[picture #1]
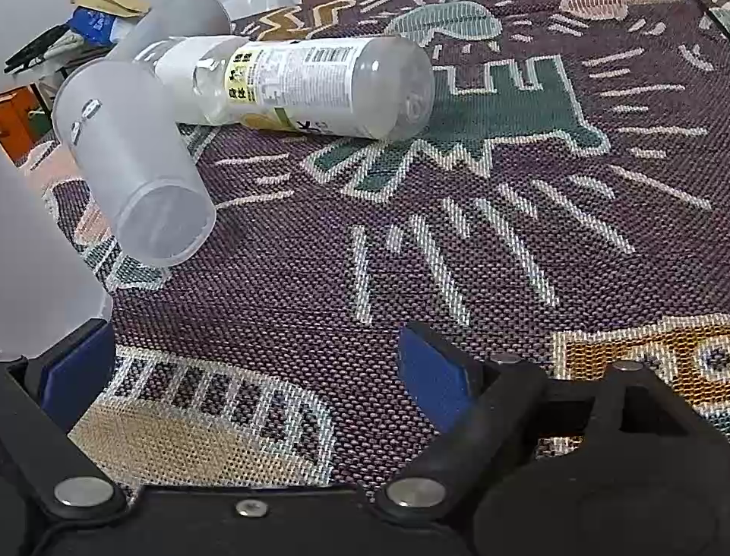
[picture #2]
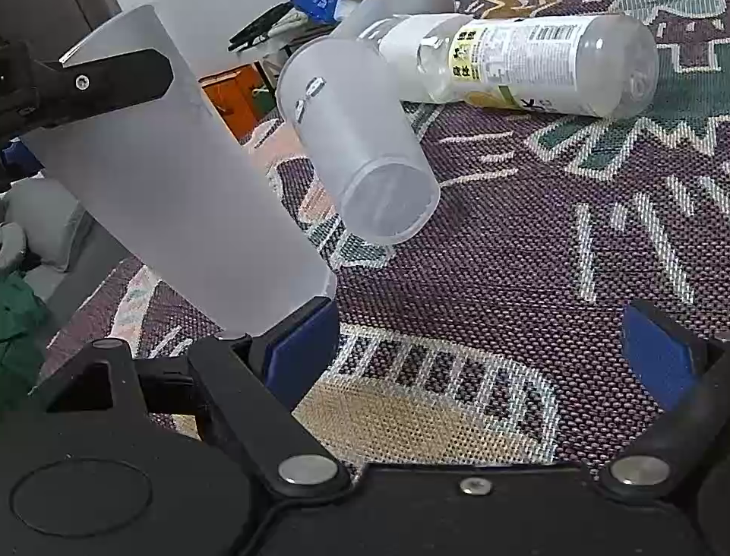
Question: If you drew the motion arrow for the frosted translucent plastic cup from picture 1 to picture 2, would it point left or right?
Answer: right

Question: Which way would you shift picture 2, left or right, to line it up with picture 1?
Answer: left

